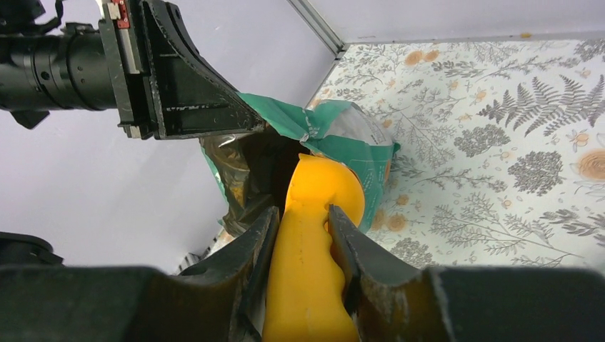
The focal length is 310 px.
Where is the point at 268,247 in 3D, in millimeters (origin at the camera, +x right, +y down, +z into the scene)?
(-12, 26, 106)

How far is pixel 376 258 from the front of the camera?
0.083 m

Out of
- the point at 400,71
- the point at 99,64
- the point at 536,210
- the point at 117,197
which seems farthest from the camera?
the point at 117,197

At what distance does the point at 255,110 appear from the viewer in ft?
0.827

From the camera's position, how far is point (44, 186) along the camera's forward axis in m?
0.650

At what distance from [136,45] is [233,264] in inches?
7.67

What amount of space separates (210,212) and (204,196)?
0.053 meters

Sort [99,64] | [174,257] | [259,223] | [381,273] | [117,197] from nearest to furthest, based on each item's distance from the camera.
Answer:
1. [381,273]
2. [259,223]
3. [99,64]
4. [117,197]
5. [174,257]

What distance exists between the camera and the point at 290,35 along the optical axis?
831 mm

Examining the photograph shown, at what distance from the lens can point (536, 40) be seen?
0.473m

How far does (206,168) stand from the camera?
32.43 inches

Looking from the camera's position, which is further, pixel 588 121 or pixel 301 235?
pixel 588 121

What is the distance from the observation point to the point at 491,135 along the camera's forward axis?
44.7cm

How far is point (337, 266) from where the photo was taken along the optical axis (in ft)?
0.322

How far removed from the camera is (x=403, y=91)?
61.1cm

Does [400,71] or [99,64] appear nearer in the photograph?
[99,64]

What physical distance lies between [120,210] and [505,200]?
78.7 centimetres

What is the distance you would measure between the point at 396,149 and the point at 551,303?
0.539 metres

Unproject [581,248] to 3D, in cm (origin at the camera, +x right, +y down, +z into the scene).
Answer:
(29.6, 8.2, 32.1)

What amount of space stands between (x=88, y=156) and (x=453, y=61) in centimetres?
77.4

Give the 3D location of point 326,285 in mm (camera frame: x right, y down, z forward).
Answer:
(7, 32, 86)

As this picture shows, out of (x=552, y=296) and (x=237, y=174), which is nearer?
(x=552, y=296)

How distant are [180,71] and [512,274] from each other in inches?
9.87
